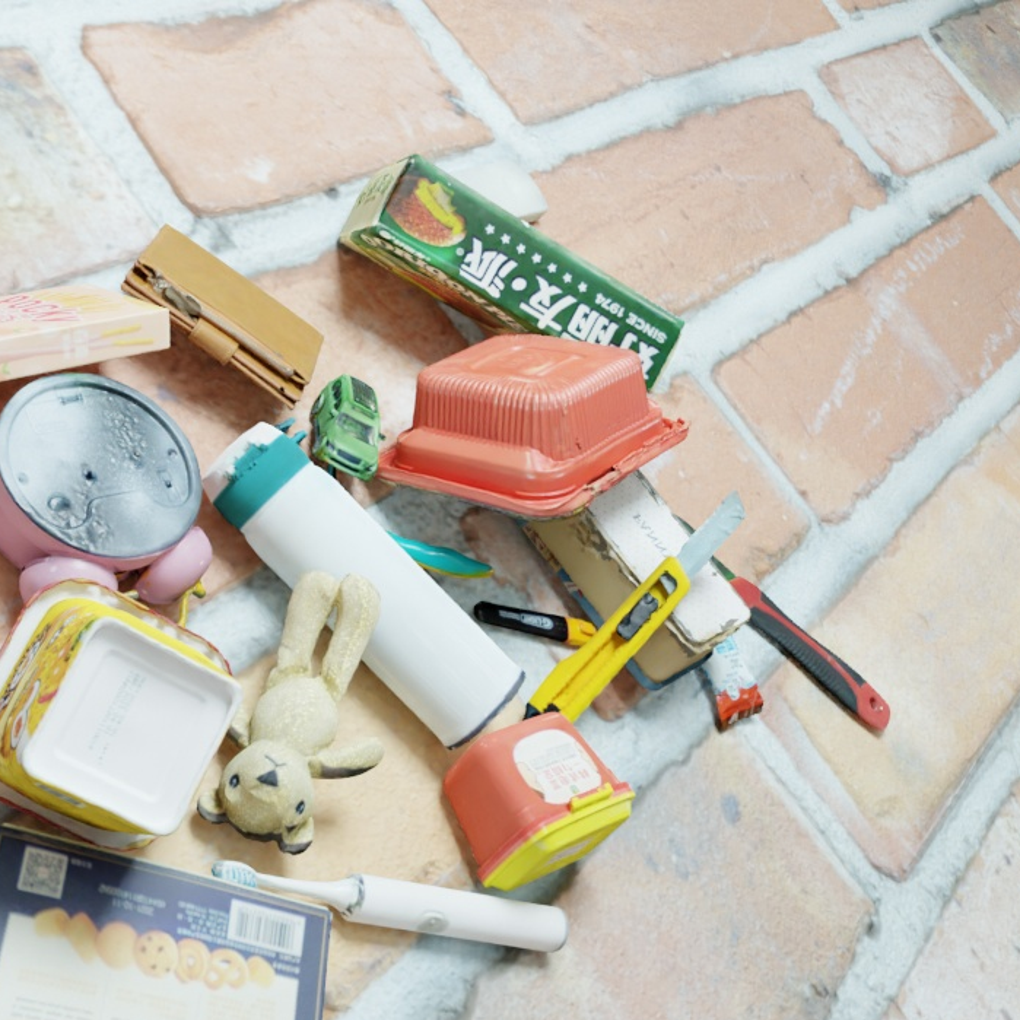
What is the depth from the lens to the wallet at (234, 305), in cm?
86.1
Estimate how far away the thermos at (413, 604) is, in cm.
80.7
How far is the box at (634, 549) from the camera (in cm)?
93.9
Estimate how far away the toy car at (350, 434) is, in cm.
87.6
